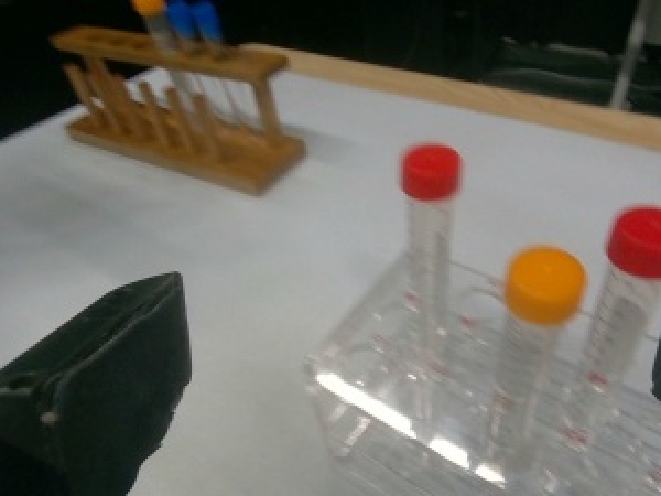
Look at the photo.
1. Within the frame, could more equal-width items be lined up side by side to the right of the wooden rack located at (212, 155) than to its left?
yes
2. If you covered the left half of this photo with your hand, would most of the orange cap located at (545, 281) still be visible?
yes
